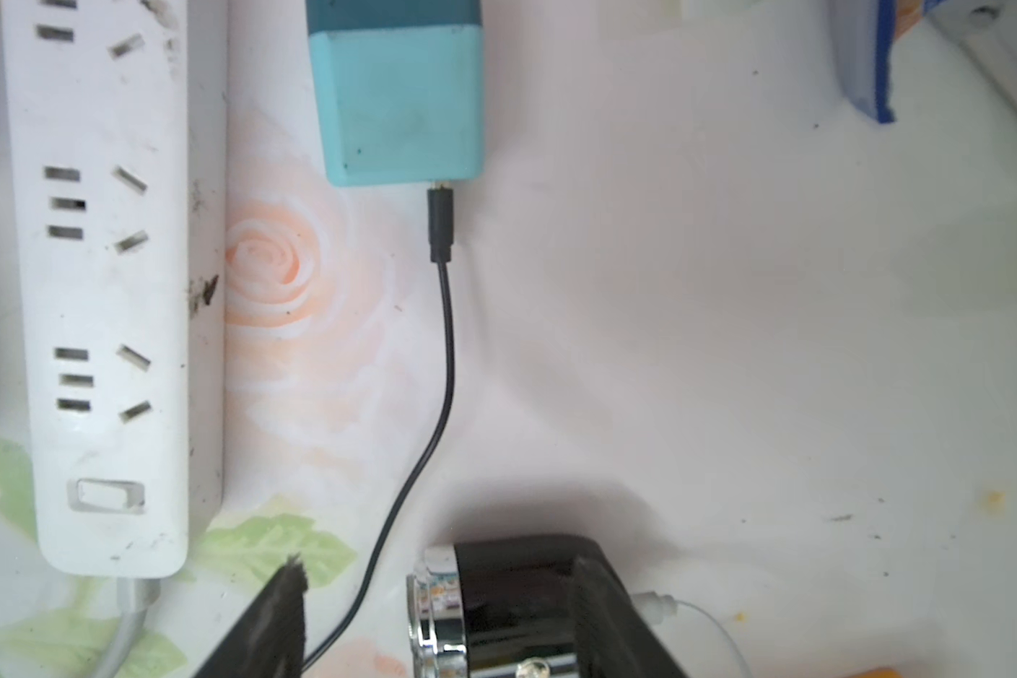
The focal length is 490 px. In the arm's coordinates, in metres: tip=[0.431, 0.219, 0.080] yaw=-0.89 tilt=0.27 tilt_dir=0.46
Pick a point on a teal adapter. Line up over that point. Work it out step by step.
Teal adapter: pixel (395, 79)
Spot straight below the gripper: (429, 422)
Error right in the picture ≈ -0.009 m
Error up in the picture ≈ 0.095 m
Picture right, in the arm's axes = (cos(yaw), sin(yaw)) = (cos(-0.89), sin(-0.89)) = (0.629, -0.777)
Picture up, in the arm's axes = (-sin(yaw), cos(yaw)) = (0.777, 0.629)
Move = error right · picture right + error up · picture up = -0.009 · (0.629, -0.777) + 0.095 · (0.777, 0.629) = (0.068, 0.067) m
Goal = tip + move = (0.431, 0.219) + (0.068, 0.067) = (0.499, 0.286) m
Length of the move = √(0.068² + 0.067²) = 0.095 m
Lined up to begin with (within 0.02 m)? 0.095 ≥ 0.02, so no
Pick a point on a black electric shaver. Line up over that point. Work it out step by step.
Black electric shaver: pixel (507, 621)
Spot straight below the gripper: (429, 422)
Error right in the picture ≈ 0.023 m
Error up in the picture ≈ -0.047 m
Picture right, in the arm's axes = (cos(yaw), sin(yaw)) = (cos(-0.89), sin(-0.89)) = (0.629, -0.777)
Picture up, in the arm's axes = (-sin(yaw), cos(yaw)) = (0.777, 0.629)
Move = error right · picture right + error up · picture up = 0.023 · (0.629, -0.777) + (-0.047) · (0.777, 0.629) = (-0.022, -0.047) m
Goal = tip + move = (0.431, 0.219) + (-0.022, -0.047) = (0.409, 0.172) m
Length of the move = √((-0.022)² + (-0.047)²) = 0.052 m
Lined up to begin with (within 0.02 m)? 0.052 ≥ 0.02, so no
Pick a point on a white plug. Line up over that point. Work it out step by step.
White plug: pixel (654, 601)
Spot straight below the gripper: (429, 422)
Error right in the picture ≈ 0.083 m
Error up in the picture ≈ -0.066 m
Picture right, in the arm's axes = (cos(yaw), sin(yaw)) = (cos(-0.89), sin(-0.89)) = (0.629, -0.777)
Picture up, in the arm's axes = (-sin(yaw), cos(yaw)) = (0.777, 0.629)
Move = error right · picture right + error up · picture up = 0.083 · (0.629, -0.777) + (-0.066) · (0.777, 0.629) = (0.001, -0.106) m
Goal = tip + move = (0.431, 0.219) + (0.001, -0.106) = (0.432, 0.113) m
Length of the move = √(0.001² + (-0.106)²) = 0.106 m
Lined up to begin with (within 0.02 m)? 0.106 ≥ 0.02, so no
